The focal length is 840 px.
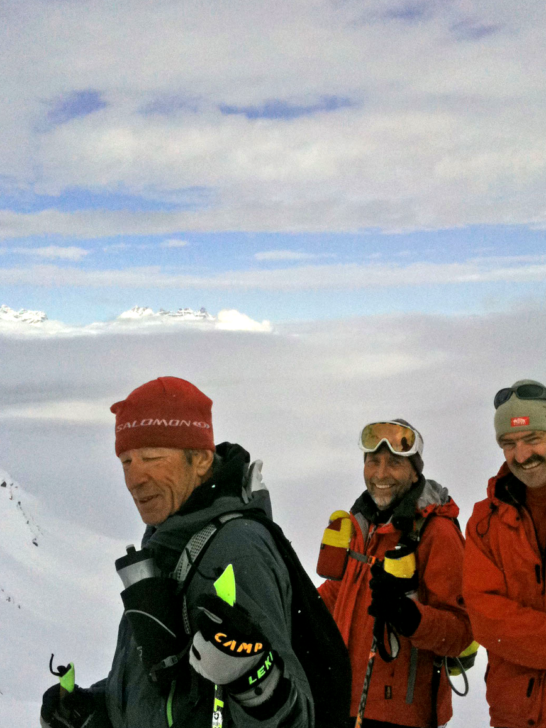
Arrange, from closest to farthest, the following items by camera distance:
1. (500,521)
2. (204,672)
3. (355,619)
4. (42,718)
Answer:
(204,672) < (42,718) < (500,521) < (355,619)

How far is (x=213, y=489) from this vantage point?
9.48 feet

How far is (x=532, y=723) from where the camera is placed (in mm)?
3541

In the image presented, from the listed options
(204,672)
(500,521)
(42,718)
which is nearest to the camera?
(204,672)

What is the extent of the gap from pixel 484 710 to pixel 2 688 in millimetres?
5272

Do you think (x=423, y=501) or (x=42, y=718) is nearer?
(x=42, y=718)

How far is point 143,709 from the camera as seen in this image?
2728 mm

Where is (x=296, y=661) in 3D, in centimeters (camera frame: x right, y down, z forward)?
(7, 92, 256)

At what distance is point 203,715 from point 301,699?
406 mm

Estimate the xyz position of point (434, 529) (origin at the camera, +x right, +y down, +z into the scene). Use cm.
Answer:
(90, 93, 464)

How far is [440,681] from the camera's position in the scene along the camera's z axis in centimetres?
447

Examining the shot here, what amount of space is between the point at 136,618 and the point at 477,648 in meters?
2.55

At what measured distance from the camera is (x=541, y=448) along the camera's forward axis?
3837 mm

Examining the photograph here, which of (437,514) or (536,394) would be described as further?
(437,514)

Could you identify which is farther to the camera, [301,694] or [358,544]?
[358,544]

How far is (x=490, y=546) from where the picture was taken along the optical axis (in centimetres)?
392

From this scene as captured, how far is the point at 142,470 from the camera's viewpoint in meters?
2.96

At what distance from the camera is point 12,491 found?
1666 centimetres

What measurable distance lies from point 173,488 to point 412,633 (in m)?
1.87

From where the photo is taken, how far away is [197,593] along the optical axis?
103 inches

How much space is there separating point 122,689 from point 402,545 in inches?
81.2

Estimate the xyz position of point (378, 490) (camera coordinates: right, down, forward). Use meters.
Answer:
(0.61, 0.74, 4.83)

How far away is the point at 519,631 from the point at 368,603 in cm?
126
